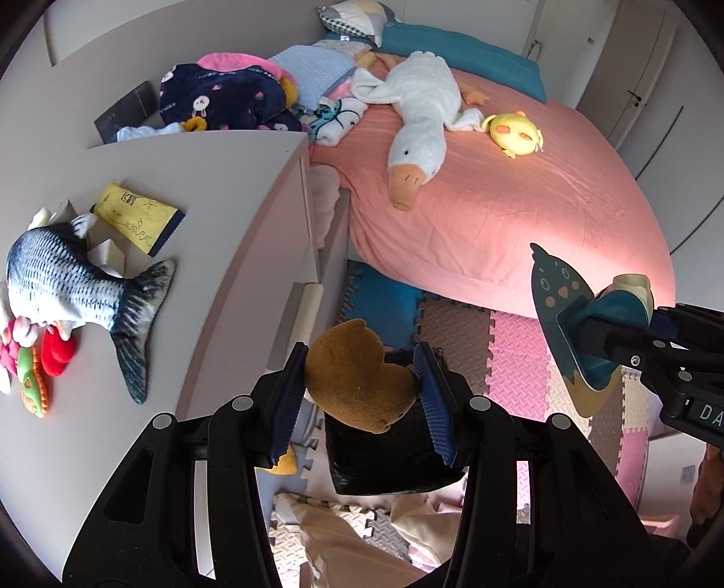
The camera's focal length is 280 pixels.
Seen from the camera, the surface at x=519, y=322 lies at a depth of 100.1 cm.
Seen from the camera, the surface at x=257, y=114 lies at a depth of 42.4 cm.
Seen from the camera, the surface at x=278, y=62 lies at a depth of 64.2 cm.
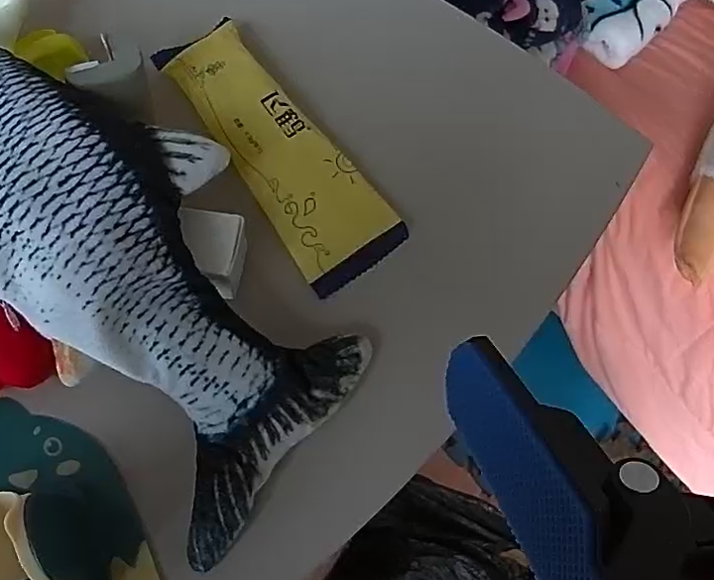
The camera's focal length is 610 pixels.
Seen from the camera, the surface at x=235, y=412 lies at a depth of 20.3 cm.
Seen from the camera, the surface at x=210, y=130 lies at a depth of 26.7 cm.
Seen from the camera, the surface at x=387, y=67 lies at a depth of 30.3 cm.
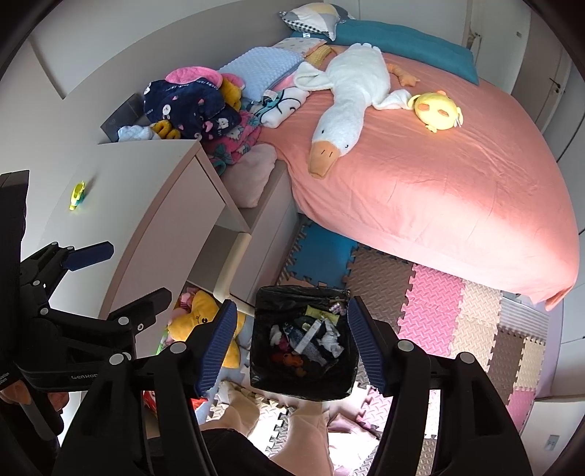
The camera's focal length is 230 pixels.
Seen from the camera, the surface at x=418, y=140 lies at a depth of 64.1 cm.
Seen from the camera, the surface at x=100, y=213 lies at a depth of 29.7 cm.
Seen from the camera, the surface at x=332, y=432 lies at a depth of 63.5 cm.
